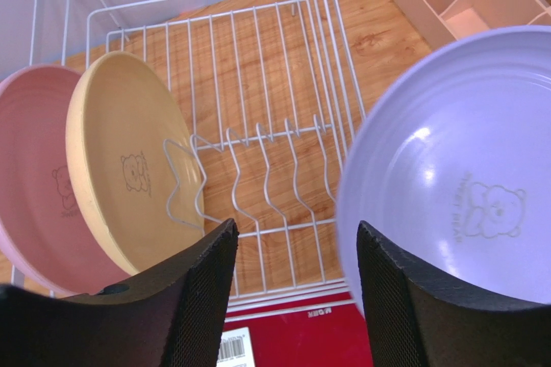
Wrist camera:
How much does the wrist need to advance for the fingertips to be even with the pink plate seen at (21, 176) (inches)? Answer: 3
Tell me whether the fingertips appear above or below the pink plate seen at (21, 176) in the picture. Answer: below
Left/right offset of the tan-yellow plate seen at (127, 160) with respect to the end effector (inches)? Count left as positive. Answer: +6
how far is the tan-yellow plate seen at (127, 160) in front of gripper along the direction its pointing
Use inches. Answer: 5
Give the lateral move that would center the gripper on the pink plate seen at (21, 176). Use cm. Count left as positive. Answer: +20
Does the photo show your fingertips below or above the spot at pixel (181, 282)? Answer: above
